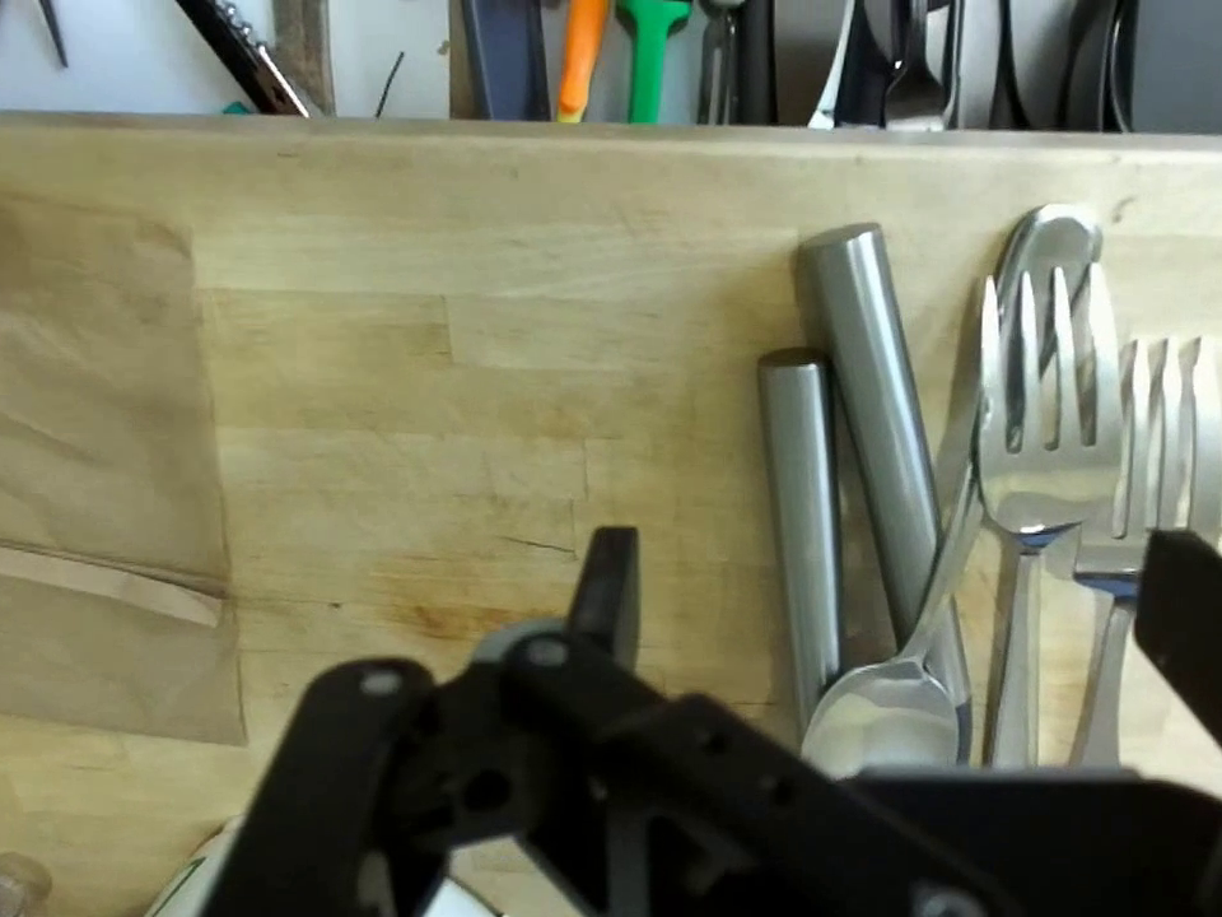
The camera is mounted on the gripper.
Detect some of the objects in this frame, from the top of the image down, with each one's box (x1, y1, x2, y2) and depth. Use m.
black handled utensil: [461, 0, 554, 121], 0.395 m
silver spoon: [698, 0, 745, 125], 0.417 m
black handled utensil: [736, 0, 778, 125], 0.405 m
silver spoon: [997, 204, 1104, 371], 0.257 m
silver fork: [976, 264, 1123, 768], 0.272 m
metal rod: [759, 349, 841, 730], 0.269 m
silver spoon: [801, 466, 984, 778], 0.296 m

